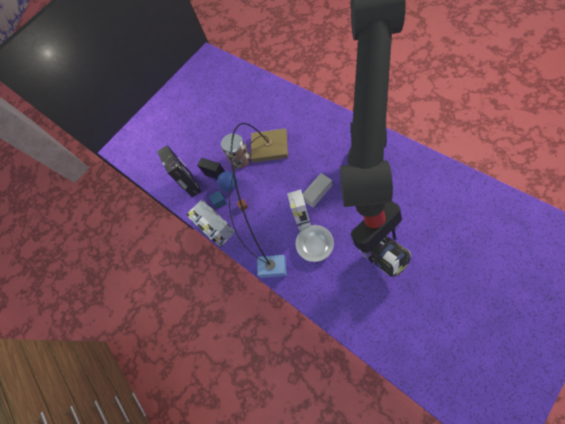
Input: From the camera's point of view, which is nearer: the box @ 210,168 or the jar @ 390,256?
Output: the jar
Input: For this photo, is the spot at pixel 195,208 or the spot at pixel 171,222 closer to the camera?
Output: the spot at pixel 195,208
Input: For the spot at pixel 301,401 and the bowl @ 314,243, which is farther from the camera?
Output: the spot at pixel 301,401
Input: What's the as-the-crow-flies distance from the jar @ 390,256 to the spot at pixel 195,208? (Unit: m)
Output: 0.589 m
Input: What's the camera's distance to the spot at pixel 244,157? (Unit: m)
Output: 1.088 m
